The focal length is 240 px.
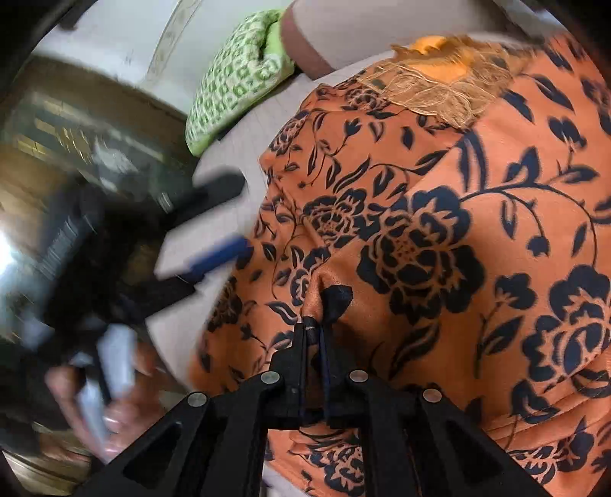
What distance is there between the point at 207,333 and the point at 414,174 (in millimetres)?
267

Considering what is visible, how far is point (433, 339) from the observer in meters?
0.11

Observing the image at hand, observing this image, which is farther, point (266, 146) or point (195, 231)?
point (195, 231)

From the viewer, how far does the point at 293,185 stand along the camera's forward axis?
237 millimetres

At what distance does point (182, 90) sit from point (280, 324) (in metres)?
1.37

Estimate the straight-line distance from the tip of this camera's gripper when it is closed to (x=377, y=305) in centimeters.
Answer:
4.6

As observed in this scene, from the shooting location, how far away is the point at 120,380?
3.65 inches

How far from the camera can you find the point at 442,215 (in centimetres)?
11.7

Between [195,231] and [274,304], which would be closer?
[274,304]

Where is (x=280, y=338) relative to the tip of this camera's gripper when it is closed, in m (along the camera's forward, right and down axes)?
(0.060, -0.024, 0.020)

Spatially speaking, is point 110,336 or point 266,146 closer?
point 110,336

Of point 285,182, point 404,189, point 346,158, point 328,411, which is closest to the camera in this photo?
point 328,411

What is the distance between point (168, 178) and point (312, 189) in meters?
1.16

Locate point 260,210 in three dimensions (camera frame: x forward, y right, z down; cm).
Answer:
(28.5, -6.0, -7.3)

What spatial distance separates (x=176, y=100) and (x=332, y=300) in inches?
54.80

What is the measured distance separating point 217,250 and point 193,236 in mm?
362

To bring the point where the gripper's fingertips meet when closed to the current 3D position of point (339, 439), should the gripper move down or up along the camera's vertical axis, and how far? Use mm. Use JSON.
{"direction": "down", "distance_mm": 68}

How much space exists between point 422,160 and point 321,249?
0.11 metres

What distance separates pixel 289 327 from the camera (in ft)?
0.62

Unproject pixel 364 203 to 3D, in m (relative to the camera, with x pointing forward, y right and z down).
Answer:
(0.178, 0.044, -0.052)

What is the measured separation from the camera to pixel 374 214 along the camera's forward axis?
0.548ft

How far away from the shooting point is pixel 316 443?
125mm

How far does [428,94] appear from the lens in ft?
0.58

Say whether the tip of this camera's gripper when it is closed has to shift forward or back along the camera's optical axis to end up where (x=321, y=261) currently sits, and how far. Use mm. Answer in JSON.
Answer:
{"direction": "forward", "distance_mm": 57}

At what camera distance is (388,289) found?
0.462 ft

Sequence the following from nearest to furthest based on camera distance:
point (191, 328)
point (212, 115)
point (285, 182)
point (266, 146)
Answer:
point (285, 182), point (191, 328), point (266, 146), point (212, 115)

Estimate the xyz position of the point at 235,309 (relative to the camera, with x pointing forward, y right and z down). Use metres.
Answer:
(0.240, -0.077, 0.043)
